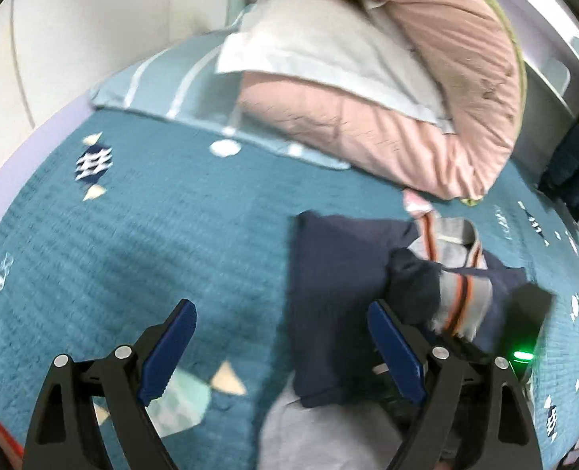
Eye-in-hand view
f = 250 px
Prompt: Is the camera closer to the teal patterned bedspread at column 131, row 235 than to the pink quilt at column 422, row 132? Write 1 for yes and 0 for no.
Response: 1

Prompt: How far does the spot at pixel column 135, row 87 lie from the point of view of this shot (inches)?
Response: 12.4 in

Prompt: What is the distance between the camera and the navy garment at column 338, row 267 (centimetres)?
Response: 24.4 cm

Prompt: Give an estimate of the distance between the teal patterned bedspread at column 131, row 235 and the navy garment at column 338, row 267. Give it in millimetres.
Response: 228 mm

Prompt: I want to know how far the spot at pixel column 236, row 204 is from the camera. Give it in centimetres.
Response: 28.2 cm

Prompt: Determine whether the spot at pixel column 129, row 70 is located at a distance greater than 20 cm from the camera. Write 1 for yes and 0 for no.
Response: 1

